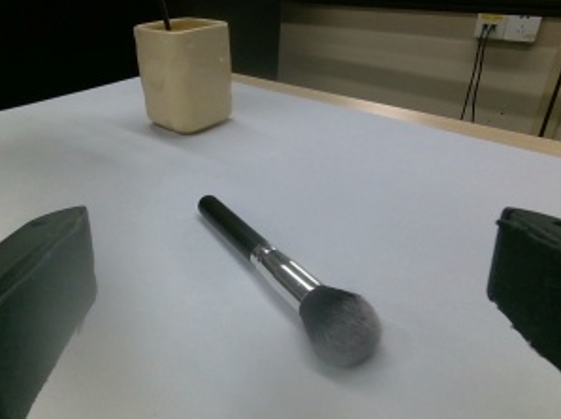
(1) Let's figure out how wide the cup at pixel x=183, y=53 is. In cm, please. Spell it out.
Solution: Ten centimetres
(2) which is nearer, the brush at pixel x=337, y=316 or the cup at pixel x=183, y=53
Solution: The brush
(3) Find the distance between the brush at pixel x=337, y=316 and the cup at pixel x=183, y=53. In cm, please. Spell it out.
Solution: Thirty-one centimetres
